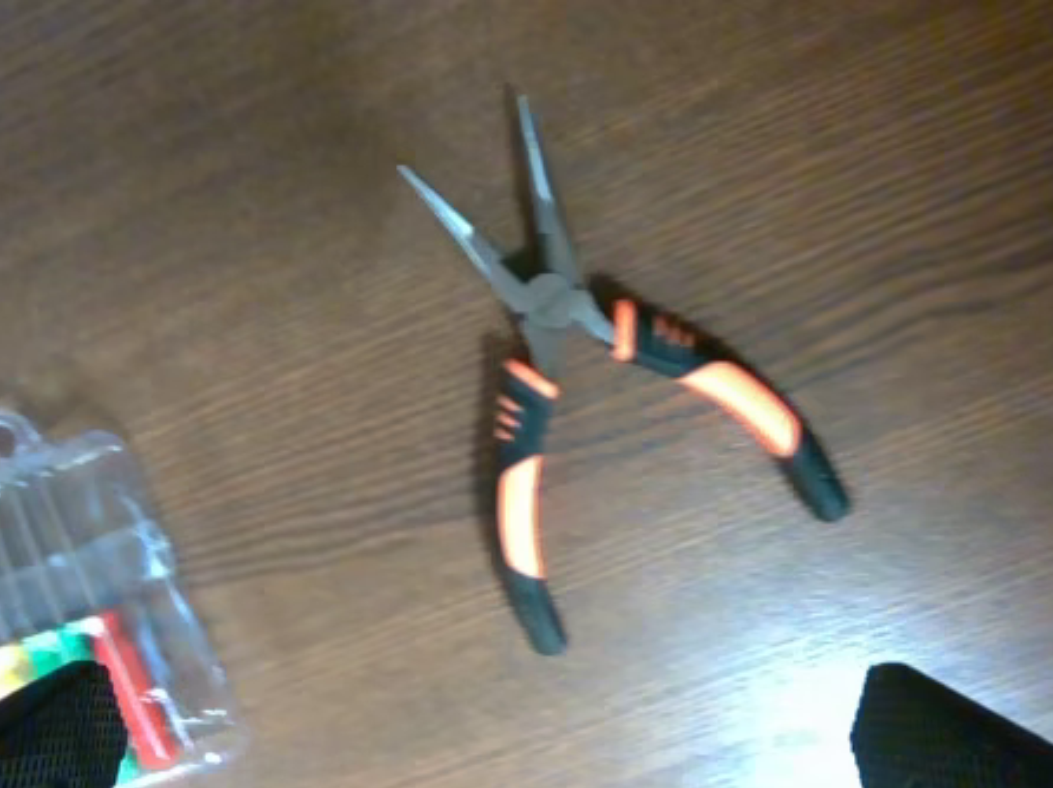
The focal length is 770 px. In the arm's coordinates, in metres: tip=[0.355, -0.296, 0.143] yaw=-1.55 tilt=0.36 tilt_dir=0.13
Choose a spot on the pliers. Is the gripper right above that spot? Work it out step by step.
Pliers: at (650, 340)
Where the gripper would land: (504, 507)
Offset right in the image ≈ 0.041 m
Offset up in the image ≈ 0.049 m
Image right, in the arm's axes = (cos(yaw), sin(yaw)) = (cos(-1.55), sin(-1.55)) = (0.021, -1.000)
Image up, in the arm's axes = (-sin(yaw), cos(yaw)) = (1.000, 0.021)
Move = offset right × image right + offset up × image up = 0.041 × (0.021, -1.000) + 0.049 × (1.000, 0.021) = (0.050, -0.040) m
New position = tip + move = (0.355, -0.296) + (0.050, -0.040) = (0.405, -0.336) m
Distance to move = √(0.050² + (-0.040)²) = 0.064 m
Lined up (within 0.02 m)? 0.064 ≥ 0.02, so no
